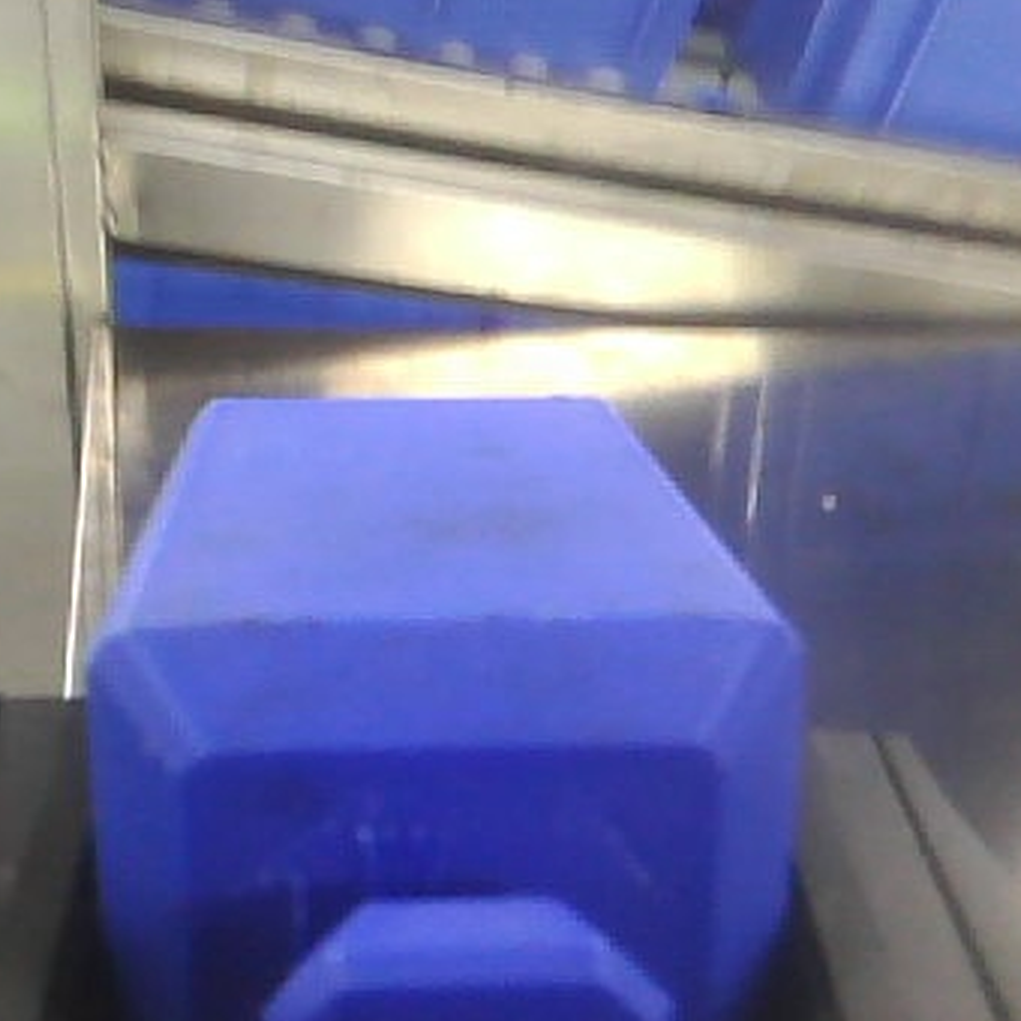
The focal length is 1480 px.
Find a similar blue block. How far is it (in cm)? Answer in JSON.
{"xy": [427, 650], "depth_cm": 8.3}
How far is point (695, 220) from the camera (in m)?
0.60
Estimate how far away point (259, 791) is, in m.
0.08
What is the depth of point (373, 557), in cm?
9.6
